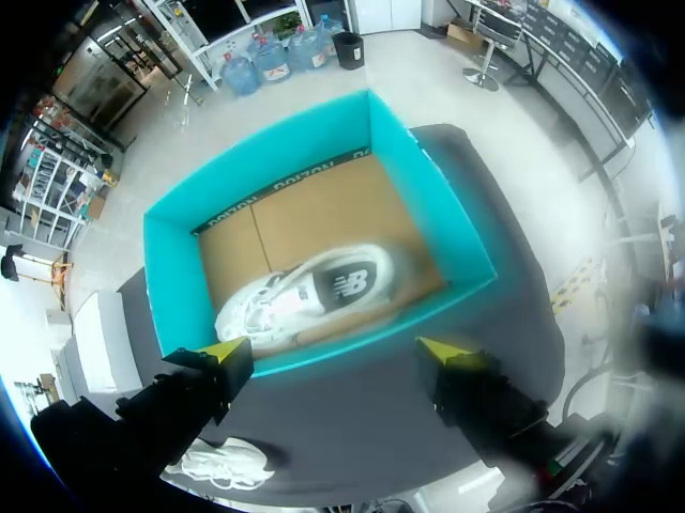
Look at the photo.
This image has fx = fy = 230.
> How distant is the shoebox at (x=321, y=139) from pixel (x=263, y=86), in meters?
approx 1.966m
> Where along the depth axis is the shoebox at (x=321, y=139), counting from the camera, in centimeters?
That's 31.1cm.
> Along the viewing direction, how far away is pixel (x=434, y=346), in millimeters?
Its depth is about 92mm.
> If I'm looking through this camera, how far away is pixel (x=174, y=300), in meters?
It's roughly 0.285m from the lens.
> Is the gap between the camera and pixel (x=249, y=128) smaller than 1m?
No.
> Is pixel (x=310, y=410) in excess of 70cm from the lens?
No.
